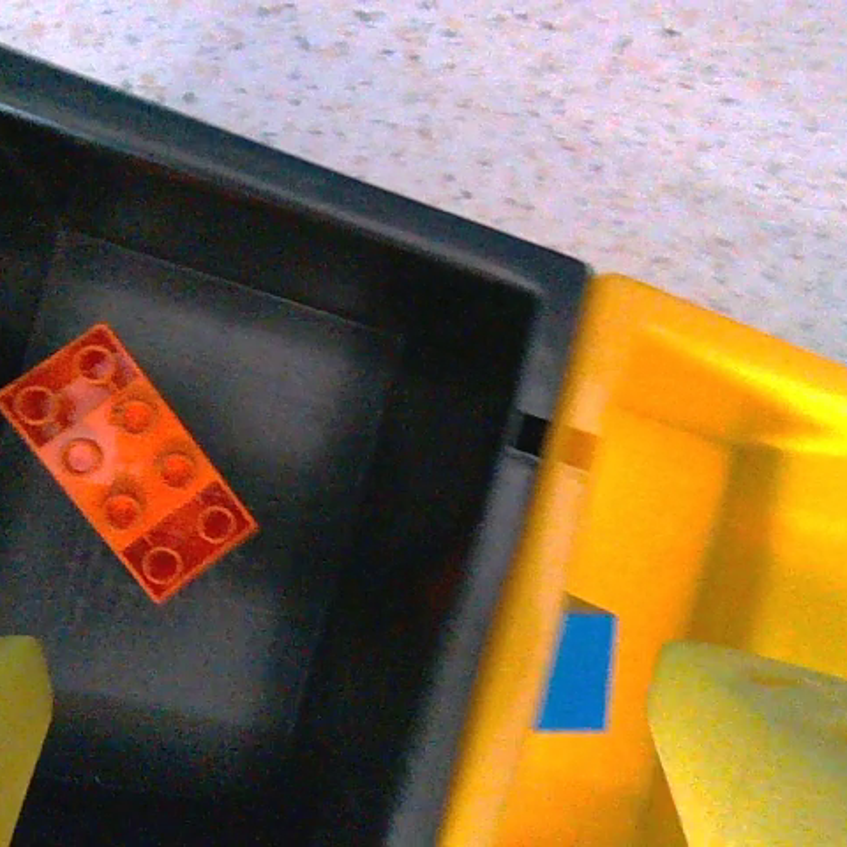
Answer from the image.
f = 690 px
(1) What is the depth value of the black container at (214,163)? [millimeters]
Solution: 114 millimeters
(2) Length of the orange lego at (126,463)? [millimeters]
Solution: 62 millimeters
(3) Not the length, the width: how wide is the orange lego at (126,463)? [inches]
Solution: 1.2 inches
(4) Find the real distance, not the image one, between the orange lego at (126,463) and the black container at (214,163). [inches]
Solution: 3.1 inches
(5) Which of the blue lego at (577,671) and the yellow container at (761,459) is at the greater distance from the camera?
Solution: The yellow container
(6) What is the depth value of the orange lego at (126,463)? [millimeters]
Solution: 165 millimeters
